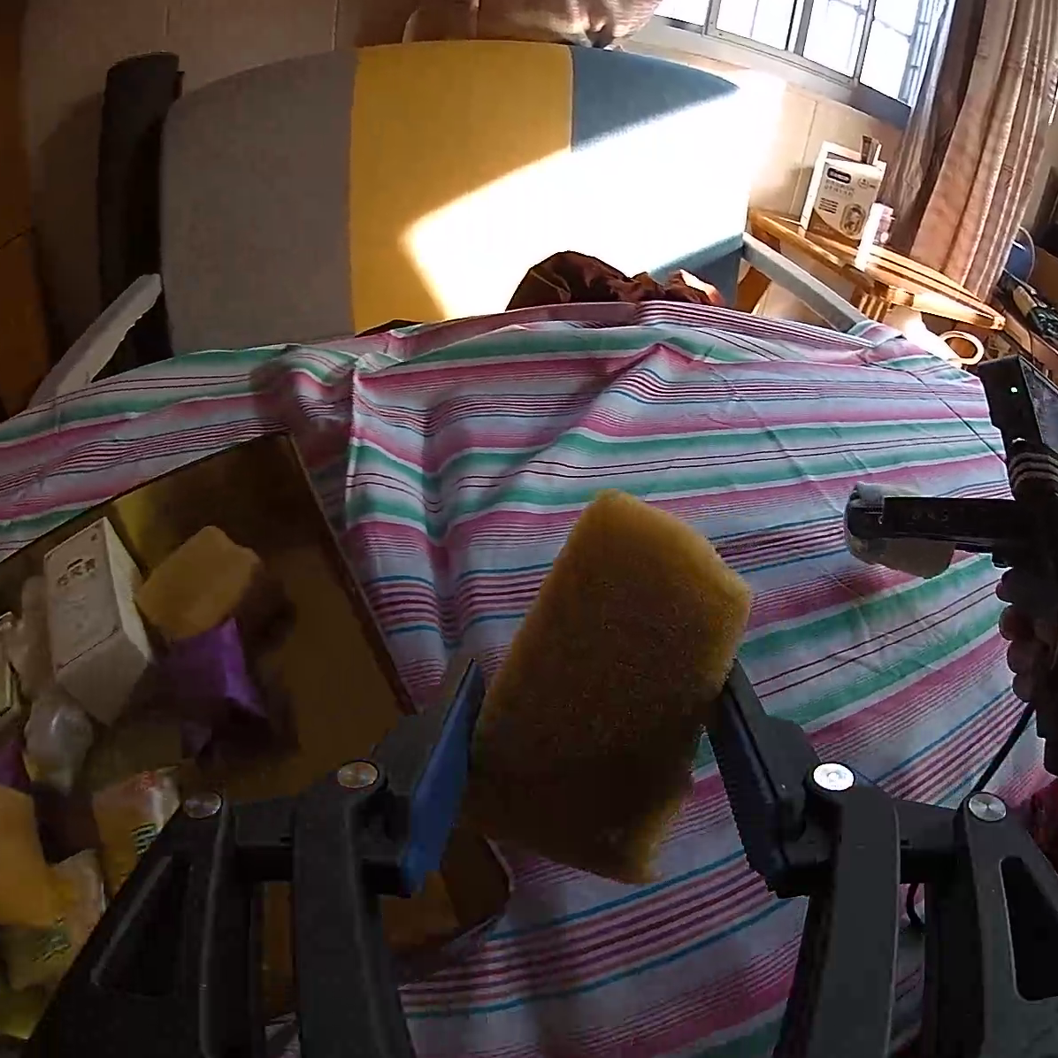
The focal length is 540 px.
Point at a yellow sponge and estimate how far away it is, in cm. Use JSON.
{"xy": [612, 676], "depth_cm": 9.9}
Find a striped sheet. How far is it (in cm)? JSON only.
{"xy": [455, 448], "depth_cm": 36.6}
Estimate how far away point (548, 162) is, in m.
0.789
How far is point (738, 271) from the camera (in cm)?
100.1
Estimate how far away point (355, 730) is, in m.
0.220
